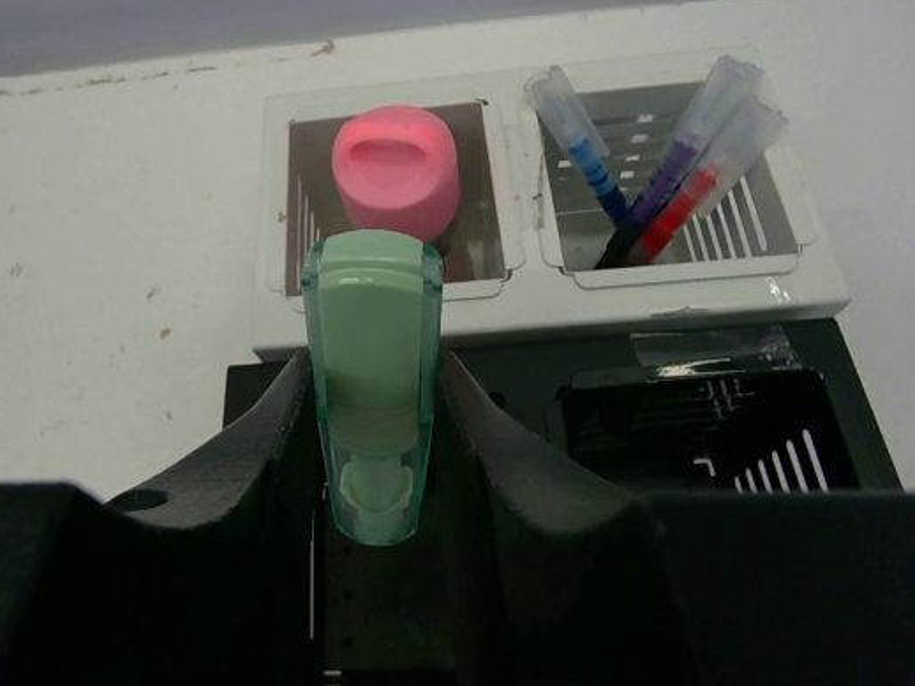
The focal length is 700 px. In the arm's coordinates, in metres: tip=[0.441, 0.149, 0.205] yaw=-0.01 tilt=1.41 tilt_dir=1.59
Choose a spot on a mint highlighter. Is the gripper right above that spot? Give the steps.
Mint highlighter: pixel (371, 307)
Spot straight below the gripper: (377, 356)
Offset right in the image ~ 0.003 m
Offset up in the image ~ -0.005 m (as if seen from straight overhead; perspective puts the point's pixel above the landing spot)
Image right, in the arm's axes = (cos(yaw), sin(yaw)) = (cos(-0.01), sin(-0.01)) = (1.000, -0.010)
Image up, in the arm's axes = (-sin(yaw), cos(yaw)) = (0.010, 1.000)
Move = offset right * image right + offset up * image up = 0.003 * (1.000, -0.010) + (-0.005) * (0.010, 1.000) = (0.003, -0.005) m
Goal = tip + move = (0.441, 0.149) + (0.003, -0.005) = (0.444, 0.144) m
Length of the move = sqrt(0.003**2 + (-0.005)**2) = 0.006 m
Lined up (within 0.02 m)? 0.006 < 0.02, so yes
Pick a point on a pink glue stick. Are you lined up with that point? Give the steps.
Pink glue stick: pixel (395, 168)
Spot straight below the gripper: (377, 356)
Offset right in the image ~ -0.001 m
Offset up in the image ~ 0.081 m
Image right, in the arm's axes = (cos(yaw), sin(yaw)) = (cos(-0.01), sin(-0.01)) = (1.000, -0.010)
Image up, in the arm's axes = (-sin(yaw), cos(yaw)) = (0.010, 1.000)
Move = offset right * image right + offset up * image up = -0.001 * (1.000, -0.010) + 0.081 * (0.010, 1.000) = (0.000, 0.081) m
Goal = tip + move = (0.441, 0.149) + (0.000, 0.081) = (0.441, 0.230) m
Length of the move = sqrt(0.000**2 + 0.081**2) = 0.081 m
Lined up (within 0.02 m)? 0.081 >= 0.02, so no
